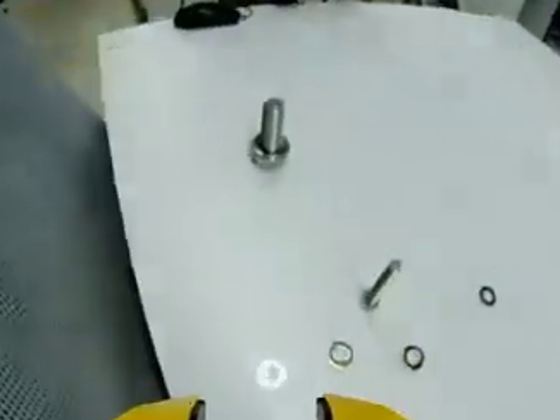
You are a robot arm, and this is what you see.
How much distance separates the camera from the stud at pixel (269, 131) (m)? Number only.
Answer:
0.327
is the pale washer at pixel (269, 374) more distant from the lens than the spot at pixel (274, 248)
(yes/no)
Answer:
no
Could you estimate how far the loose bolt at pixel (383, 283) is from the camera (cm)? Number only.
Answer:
24.7
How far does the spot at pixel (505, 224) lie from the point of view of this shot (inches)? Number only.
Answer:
13.5
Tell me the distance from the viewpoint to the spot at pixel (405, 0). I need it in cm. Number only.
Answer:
215.6
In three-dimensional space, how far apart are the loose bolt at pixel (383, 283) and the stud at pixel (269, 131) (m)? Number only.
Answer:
0.168
